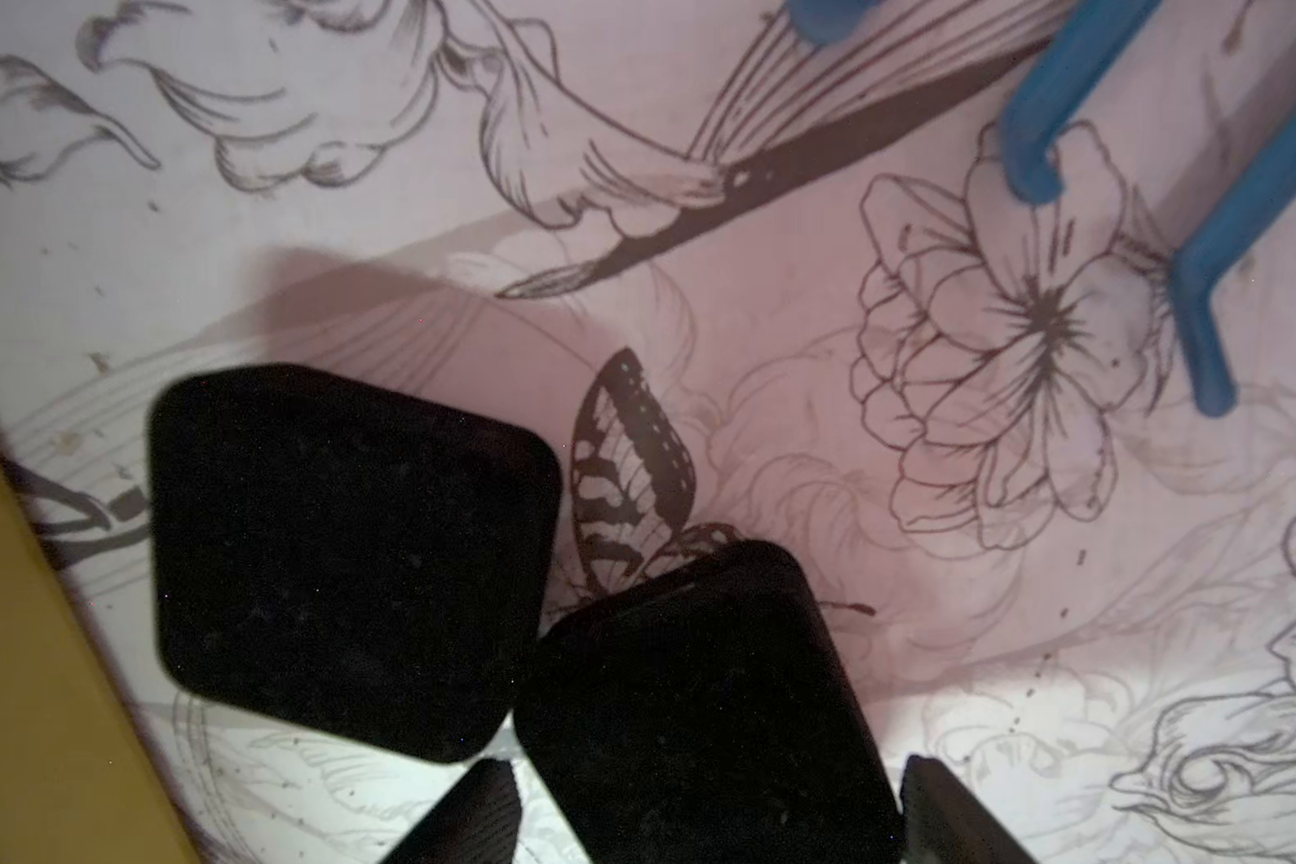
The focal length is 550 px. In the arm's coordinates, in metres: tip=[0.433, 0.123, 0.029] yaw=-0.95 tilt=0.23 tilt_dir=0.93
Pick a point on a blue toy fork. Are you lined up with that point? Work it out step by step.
Blue toy fork: pixel (1267, 200)
Going straight down, the gripper lands at: (709, 794)
Gap right in the picture ≈ 0.078 m
Gap up in the picture ≈ 0.090 m
Picture right, in the arm's axes = (cos(yaw), sin(yaw)) = (cos(-0.95), sin(-0.95)) = (0.582, -0.813)
Picture up, in the arm's axes = (-sin(yaw), cos(yaw)) = (0.813, 0.582)
Move = gap right × picture right + gap up × picture up = 0.078 × (0.582, -0.813) + 0.090 × (0.813, 0.582) = (0.119, -0.011) m
Target = tip + move = (0.433, 0.123) + (0.119, -0.011) = (0.552, 0.112) m
Length of the move = √(0.119² + (-0.011)²) = 0.120 m
Lined up (within 0.02 m)? 0.120 ≥ 0.02, so no
